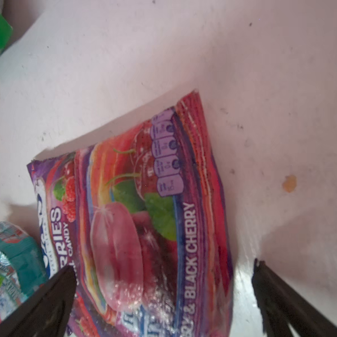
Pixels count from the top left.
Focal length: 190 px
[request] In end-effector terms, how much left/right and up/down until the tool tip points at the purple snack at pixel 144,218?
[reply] left: 0.3 in and up: 1.1 in
